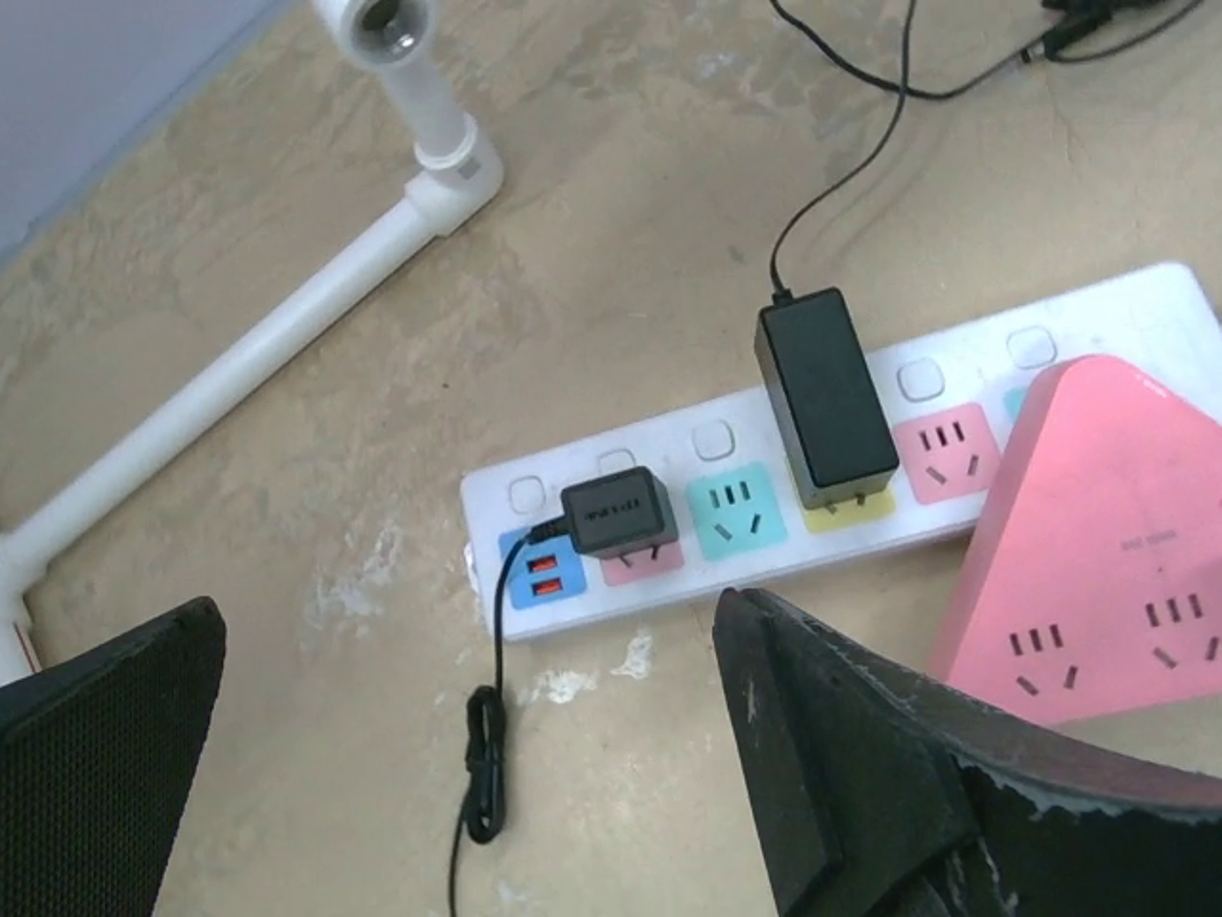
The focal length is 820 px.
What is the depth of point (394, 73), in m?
0.332
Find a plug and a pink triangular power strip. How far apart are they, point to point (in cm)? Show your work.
Plug: at (808, 348), depth ~ 29.3 cm
Pink triangular power strip: at (1106, 621), depth ~ 26.9 cm
Gap across the image ~ 13.0 cm
Depth gap = 29.3 - 26.9 = 2.4 cm
Total distance = sqrt(gap across the image**2 + depth gap**2) = sqrt(13.0**2 + 2.4**2) = 13.2 cm
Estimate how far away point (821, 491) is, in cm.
29.3
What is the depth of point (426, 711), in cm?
38.7
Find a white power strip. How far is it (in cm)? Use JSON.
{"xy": [949, 377], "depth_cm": 32.2}
